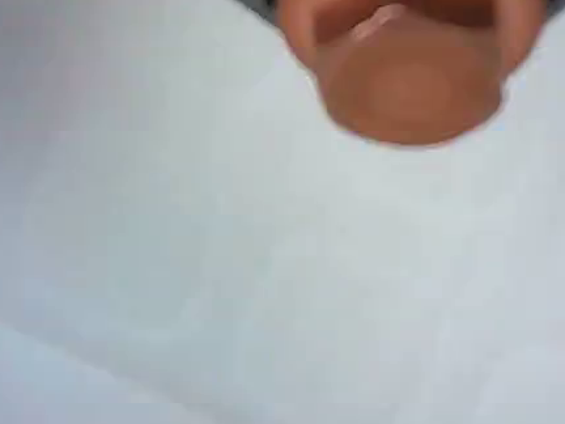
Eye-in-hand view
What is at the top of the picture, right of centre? It is a brownish-orange shape with a rounded lower end, probably part of the gripper or something it is holding.
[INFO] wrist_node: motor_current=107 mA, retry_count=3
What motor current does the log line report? 107 mA
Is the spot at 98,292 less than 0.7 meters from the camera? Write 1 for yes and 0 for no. 1
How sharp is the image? Blurry, with little detail
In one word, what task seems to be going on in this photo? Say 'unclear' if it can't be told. Unclear
